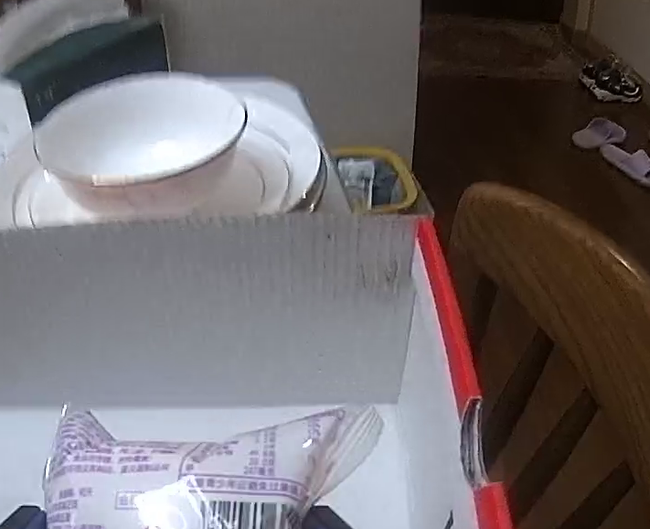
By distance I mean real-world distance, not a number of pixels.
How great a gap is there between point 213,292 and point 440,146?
1826 mm

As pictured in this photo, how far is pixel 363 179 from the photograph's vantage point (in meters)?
1.379

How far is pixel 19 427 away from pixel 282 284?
150mm

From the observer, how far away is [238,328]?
287 millimetres

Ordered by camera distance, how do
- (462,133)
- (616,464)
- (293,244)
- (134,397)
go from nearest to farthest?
(293,244) < (134,397) < (616,464) < (462,133)

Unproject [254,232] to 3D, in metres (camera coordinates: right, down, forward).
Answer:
(-0.026, -0.012, 0.258)

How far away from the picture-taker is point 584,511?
15.48 inches

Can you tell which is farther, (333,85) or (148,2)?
(333,85)

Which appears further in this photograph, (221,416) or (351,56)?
(351,56)

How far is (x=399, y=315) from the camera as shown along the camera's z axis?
286mm

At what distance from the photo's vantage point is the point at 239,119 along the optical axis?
357 mm

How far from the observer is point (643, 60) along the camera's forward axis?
93.66 inches

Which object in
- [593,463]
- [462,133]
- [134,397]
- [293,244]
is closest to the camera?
[293,244]

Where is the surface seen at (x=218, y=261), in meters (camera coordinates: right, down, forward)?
(-0.041, -0.001, 0.264)

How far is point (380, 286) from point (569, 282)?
17.2cm

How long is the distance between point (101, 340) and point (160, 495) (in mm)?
178

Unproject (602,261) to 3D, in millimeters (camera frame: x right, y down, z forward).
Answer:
(159, -6, 368)

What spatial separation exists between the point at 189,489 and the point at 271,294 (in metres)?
0.158

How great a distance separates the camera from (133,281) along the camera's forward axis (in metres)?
0.268

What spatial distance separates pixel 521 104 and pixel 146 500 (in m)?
2.349

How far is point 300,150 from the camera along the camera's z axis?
0.410 metres

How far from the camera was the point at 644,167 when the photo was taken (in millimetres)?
1964

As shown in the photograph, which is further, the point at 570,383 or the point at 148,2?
the point at 148,2
